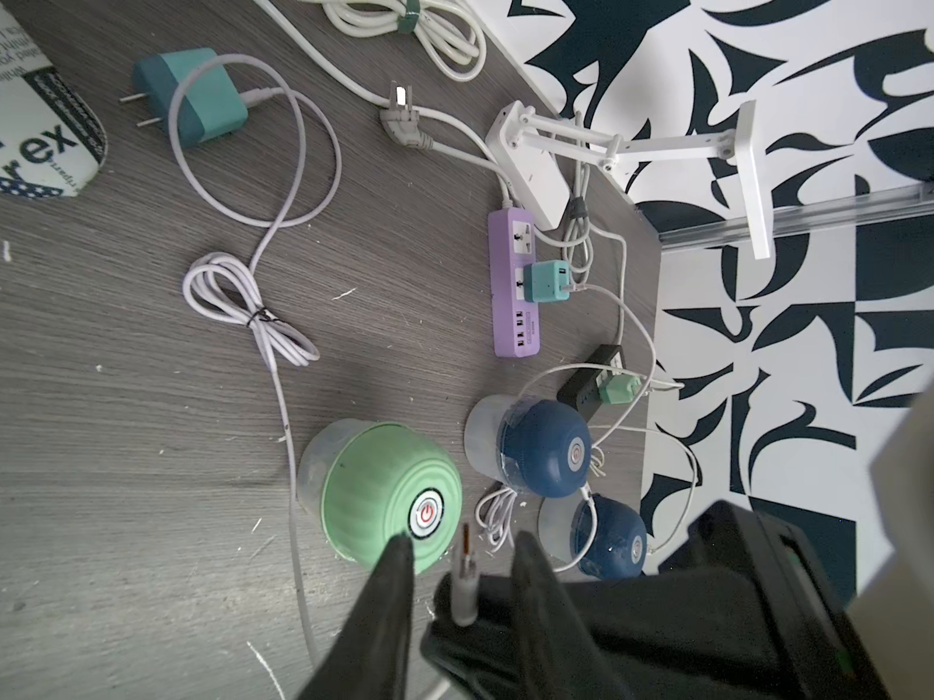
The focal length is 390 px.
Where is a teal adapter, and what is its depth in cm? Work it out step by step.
Location: (547, 283)
Edges: (523, 283), (570, 279)
Span in the image = sqrt((570 - 523)^2 + (283 - 279)^2) = 47 px
Actual span: about 5.0 cm
Distance from the camera = focal length * actual span / span in the image = 390 * 5.0 / 47 = 41.5 cm
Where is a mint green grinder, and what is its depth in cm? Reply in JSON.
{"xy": [380, 477], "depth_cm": 22.7}
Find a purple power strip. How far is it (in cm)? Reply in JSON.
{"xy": [508, 222], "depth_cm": 43.0}
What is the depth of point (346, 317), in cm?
32.9
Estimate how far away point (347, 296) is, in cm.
33.0
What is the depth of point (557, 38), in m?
0.497
